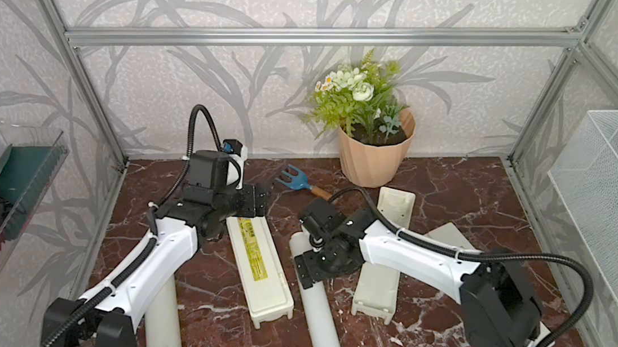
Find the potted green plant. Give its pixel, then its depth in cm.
(360, 101), 93.3 cm
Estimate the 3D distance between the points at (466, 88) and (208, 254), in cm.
80.0
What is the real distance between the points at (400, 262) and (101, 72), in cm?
88.1
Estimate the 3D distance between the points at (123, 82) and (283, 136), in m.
0.450
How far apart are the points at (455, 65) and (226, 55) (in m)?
0.574
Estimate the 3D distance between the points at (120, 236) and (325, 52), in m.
0.694
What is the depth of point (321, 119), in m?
1.062
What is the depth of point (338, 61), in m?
1.043
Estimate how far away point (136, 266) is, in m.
0.519
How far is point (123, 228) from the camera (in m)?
1.078
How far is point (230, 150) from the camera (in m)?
0.772
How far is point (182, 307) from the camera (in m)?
0.929
